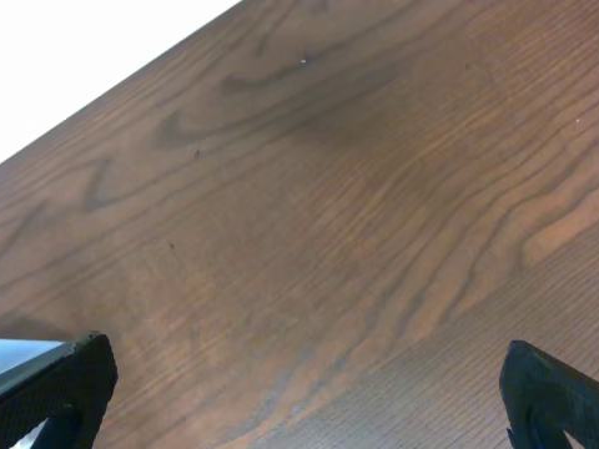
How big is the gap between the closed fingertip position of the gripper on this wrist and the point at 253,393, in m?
0.248

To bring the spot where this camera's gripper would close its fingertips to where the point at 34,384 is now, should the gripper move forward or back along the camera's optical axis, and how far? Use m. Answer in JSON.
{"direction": "back", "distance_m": 0.024}

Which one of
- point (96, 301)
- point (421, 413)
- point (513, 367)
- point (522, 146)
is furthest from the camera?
point (96, 301)

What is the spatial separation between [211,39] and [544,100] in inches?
12.07

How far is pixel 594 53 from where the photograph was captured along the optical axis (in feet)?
1.087

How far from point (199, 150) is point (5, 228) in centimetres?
20.5

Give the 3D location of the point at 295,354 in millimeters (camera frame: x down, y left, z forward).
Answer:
(103, 3, 321)

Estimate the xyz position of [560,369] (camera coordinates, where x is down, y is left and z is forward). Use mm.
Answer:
(27, -49, 75)

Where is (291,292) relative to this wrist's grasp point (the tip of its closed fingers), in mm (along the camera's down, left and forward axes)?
(21, 7, 236)

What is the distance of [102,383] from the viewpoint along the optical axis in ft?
0.301

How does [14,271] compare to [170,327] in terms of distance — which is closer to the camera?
[170,327]

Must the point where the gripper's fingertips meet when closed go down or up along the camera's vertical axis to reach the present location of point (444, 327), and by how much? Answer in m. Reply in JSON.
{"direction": "down", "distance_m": 0.044}

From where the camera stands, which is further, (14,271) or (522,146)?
(14,271)

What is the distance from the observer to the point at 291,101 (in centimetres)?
36.7

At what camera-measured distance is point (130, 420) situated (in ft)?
1.087

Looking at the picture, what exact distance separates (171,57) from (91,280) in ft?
0.740

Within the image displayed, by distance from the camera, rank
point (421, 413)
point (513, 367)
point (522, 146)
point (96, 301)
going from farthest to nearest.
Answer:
point (96, 301) > point (522, 146) > point (421, 413) > point (513, 367)

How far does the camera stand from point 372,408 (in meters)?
0.304

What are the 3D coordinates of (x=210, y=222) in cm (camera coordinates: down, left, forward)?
(-0.2, 7.8, 35.6)

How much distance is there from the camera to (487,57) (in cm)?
34.6

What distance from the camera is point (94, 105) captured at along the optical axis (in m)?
0.402

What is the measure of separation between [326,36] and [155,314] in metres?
0.294

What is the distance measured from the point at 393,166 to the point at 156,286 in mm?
227

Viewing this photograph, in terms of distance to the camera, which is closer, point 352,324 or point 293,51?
point 352,324

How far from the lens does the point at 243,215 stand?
0.352 metres

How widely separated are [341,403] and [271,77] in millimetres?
287

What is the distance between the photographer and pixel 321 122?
35.8 centimetres
